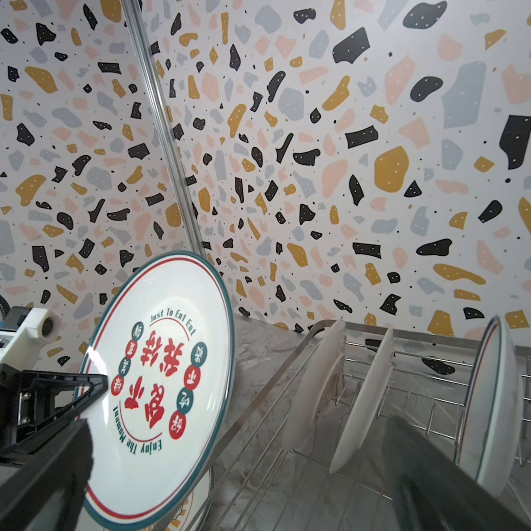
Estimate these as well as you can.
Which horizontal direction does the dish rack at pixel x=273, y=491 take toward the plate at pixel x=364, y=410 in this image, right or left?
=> Right
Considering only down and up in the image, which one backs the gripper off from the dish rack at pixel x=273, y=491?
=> Up
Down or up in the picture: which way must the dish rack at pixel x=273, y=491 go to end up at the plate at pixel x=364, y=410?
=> Up
